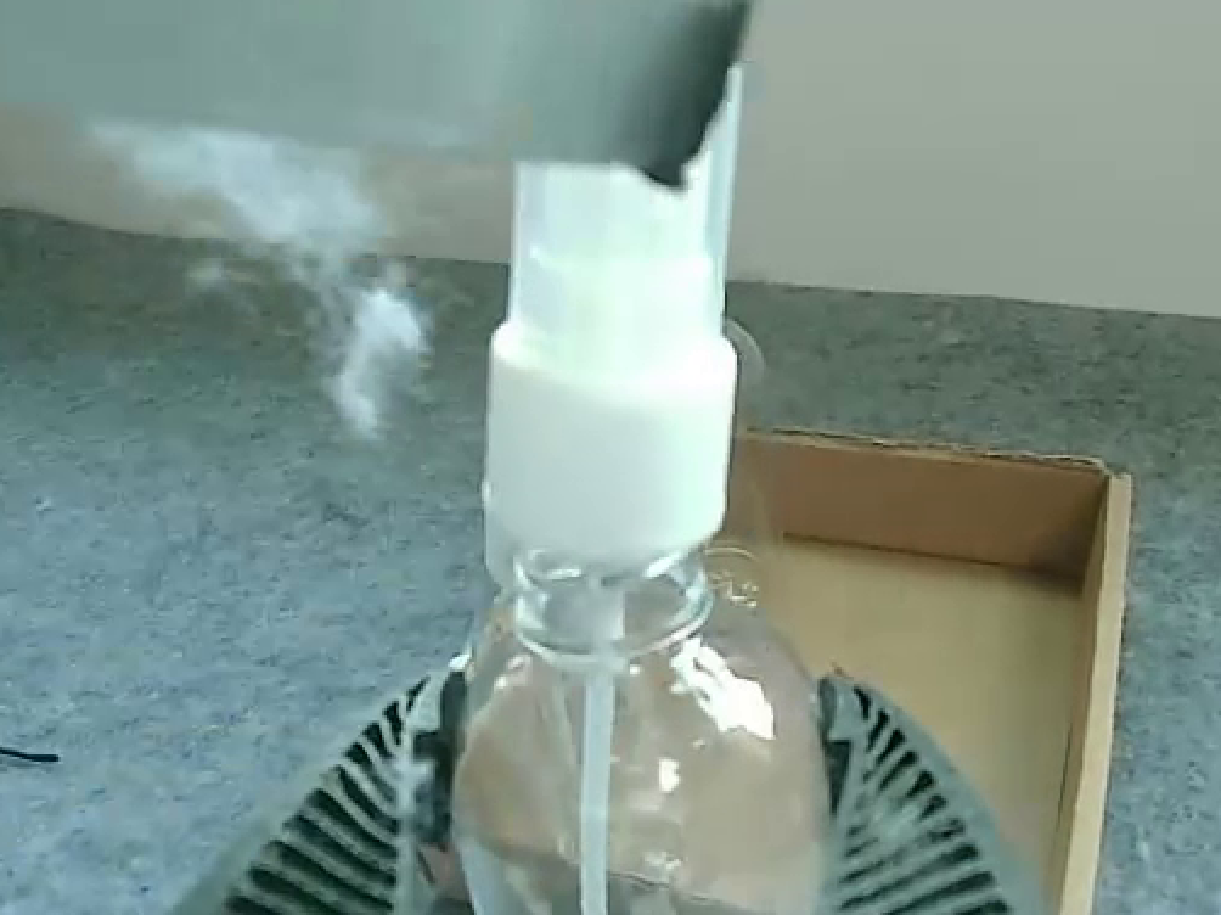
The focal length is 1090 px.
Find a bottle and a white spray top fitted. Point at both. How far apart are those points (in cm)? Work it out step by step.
Bottle: at (645, 826), depth ≈ 11.0 cm
White spray top fitted: at (614, 358), depth ≈ 9.4 cm
Offset in the image plane ≈ 4.5 cm
Depth offset = 11.0 − 9.4 = 1.6 cm
Distance = √(offset in the image plane² + depth offset²) = √(4.5² + 1.6²) = 4.8 cm
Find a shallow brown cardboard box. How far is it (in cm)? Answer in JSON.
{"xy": [954, 577], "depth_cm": 33.5}
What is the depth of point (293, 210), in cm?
58.6
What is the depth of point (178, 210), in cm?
61.9
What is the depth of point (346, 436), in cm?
44.5
